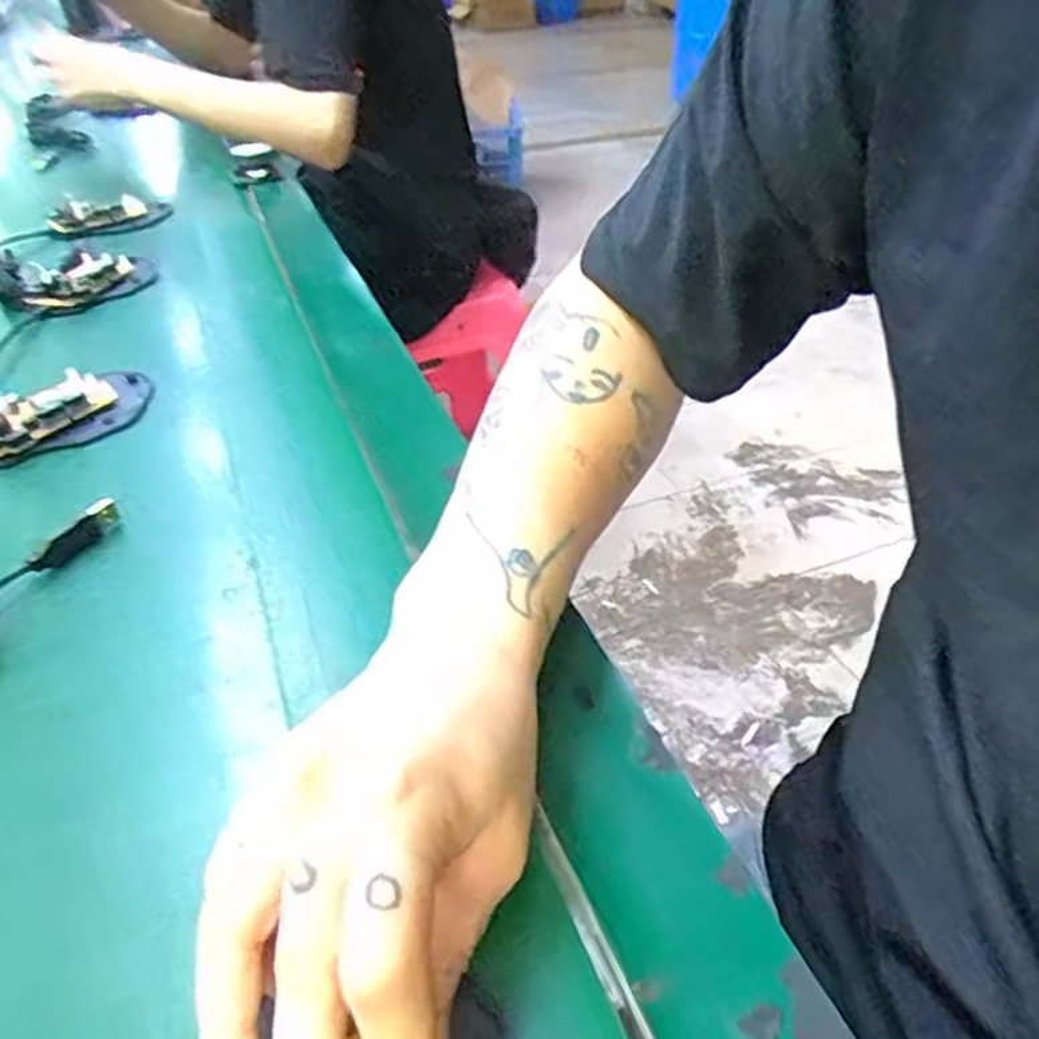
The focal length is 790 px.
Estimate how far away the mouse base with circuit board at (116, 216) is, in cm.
78.7
